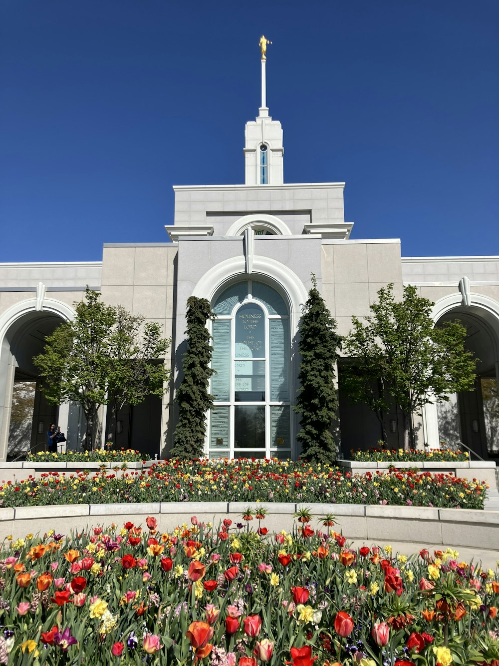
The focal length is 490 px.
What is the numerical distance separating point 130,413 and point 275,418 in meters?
10.8

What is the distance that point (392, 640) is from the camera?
2422mm

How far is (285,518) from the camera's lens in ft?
23.6

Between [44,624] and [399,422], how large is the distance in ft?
55.5

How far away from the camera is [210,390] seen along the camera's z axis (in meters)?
16.0

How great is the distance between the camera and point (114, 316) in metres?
16.3

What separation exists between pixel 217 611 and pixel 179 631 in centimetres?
31

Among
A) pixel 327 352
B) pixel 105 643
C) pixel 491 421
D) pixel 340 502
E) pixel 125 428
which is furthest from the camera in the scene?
pixel 491 421

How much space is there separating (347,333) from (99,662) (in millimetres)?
15122

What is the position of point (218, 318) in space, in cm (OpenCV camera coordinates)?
(-104, -49, 1662)

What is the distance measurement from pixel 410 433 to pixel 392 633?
1488 centimetres

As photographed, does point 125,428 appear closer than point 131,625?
No

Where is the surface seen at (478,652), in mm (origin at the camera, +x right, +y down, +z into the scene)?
(1054, 1471, 2252)

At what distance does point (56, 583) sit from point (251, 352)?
531 inches

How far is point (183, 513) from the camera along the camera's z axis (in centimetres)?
732

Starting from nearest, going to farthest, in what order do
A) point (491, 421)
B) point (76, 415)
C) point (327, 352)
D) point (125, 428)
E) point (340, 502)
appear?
point (340, 502) → point (327, 352) → point (76, 415) → point (125, 428) → point (491, 421)

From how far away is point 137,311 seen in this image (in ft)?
56.8

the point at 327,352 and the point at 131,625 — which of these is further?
the point at 327,352

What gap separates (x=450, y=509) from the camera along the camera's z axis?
6801 millimetres

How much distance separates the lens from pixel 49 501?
25.7 feet

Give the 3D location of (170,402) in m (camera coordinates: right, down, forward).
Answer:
(-2.61, 2.29, 16.14)

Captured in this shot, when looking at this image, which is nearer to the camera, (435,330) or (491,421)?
(435,330)

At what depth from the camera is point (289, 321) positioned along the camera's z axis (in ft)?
53.7
